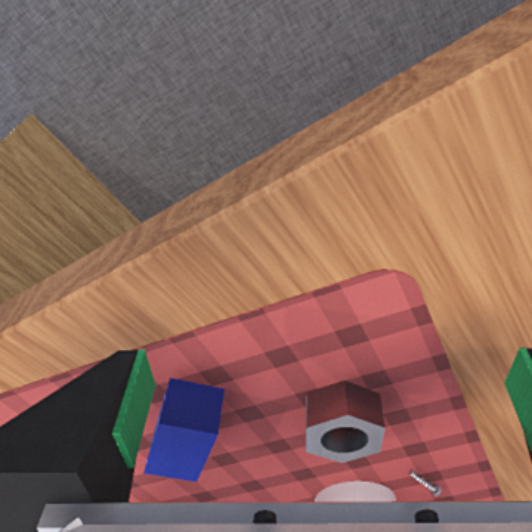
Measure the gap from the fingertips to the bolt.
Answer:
about 15.2 cm
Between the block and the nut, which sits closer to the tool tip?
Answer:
the nut
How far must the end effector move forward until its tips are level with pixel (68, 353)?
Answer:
about 3.6 cm
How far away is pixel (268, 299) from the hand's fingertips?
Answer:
about 4.2 cm
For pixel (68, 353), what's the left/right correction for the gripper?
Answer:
10.3 cm left
